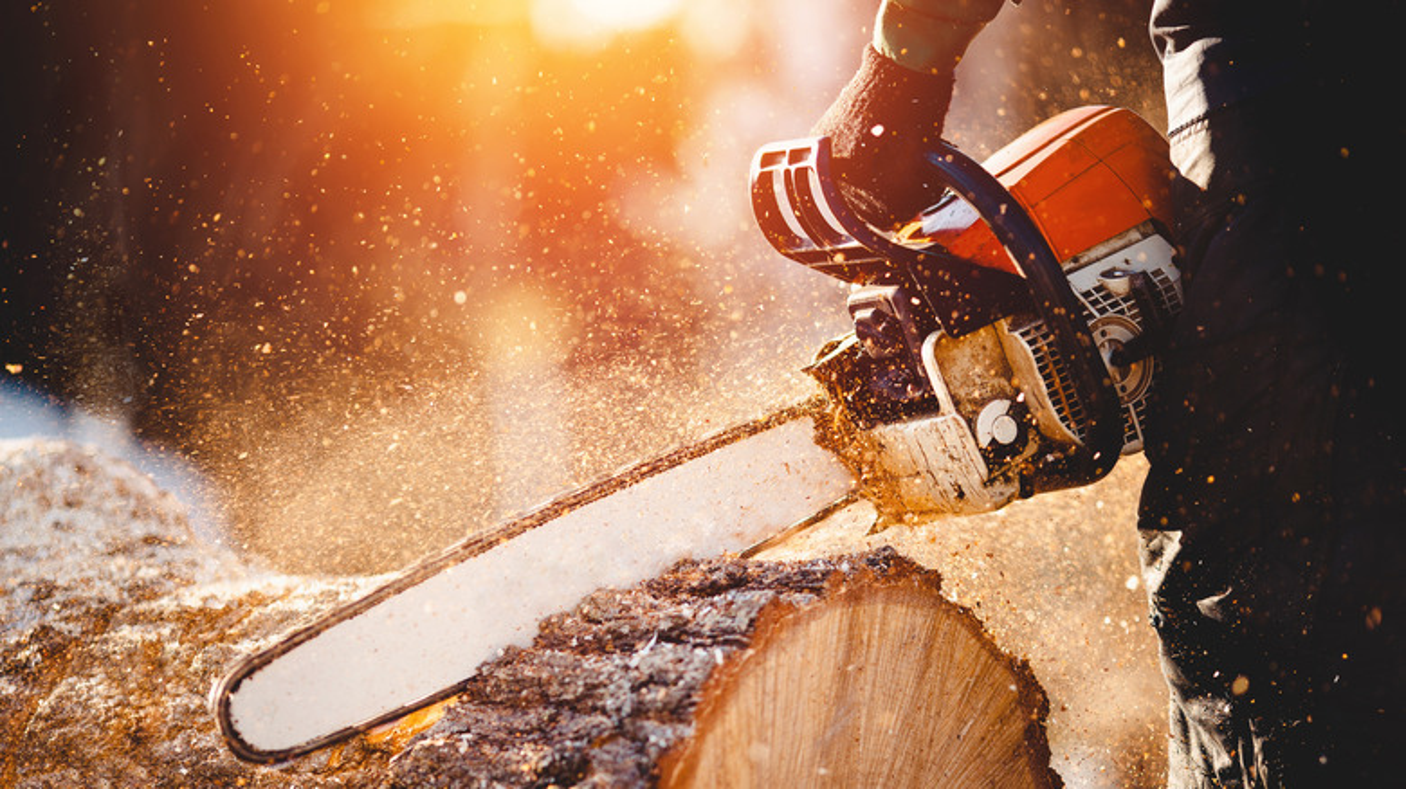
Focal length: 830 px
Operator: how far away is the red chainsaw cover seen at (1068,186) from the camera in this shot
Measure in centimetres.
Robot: 53.9cm.
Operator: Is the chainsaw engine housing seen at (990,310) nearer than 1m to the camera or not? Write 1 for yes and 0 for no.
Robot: 1
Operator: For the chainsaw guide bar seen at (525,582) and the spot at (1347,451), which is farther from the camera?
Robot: The chainsaw guide bar seen at (525,582).
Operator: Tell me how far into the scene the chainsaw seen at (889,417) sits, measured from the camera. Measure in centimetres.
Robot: 56.3cm.
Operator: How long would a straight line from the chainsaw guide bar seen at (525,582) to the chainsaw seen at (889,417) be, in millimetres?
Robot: 277mm.
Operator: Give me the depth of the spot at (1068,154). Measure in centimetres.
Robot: 54.4cm.
